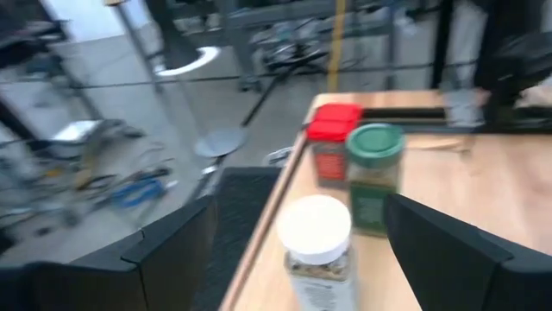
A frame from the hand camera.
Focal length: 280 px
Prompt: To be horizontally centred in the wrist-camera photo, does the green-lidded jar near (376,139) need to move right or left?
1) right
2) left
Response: 2

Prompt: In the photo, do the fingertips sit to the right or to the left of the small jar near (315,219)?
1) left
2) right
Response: 1

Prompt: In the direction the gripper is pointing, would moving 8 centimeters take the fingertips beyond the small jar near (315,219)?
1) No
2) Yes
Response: 2

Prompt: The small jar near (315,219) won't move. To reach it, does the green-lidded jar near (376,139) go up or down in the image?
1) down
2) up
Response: 1

